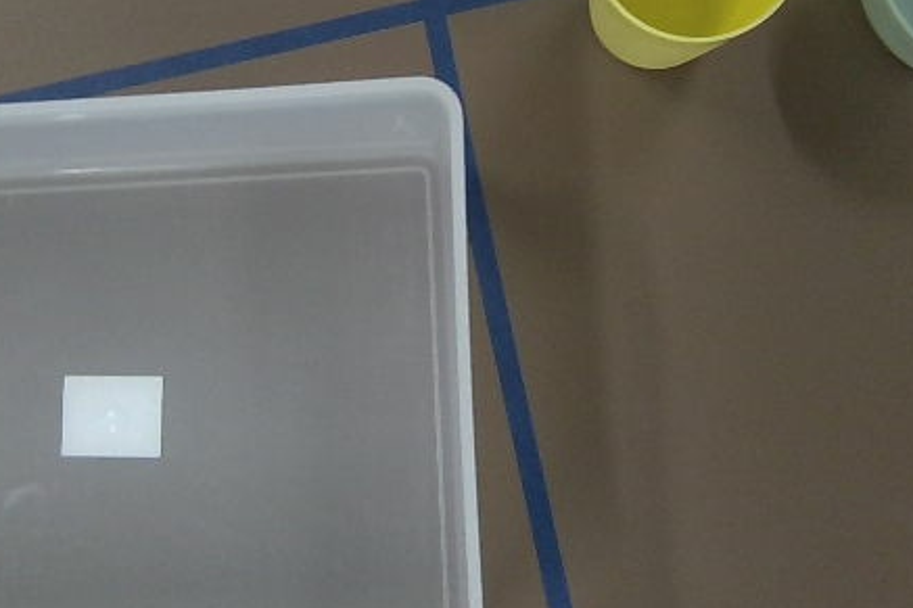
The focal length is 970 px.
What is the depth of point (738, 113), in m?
0.425
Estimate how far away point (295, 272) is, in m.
0.431
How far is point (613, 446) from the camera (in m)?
0.414
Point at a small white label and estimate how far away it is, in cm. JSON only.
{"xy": [109, 412], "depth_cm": 43.1}
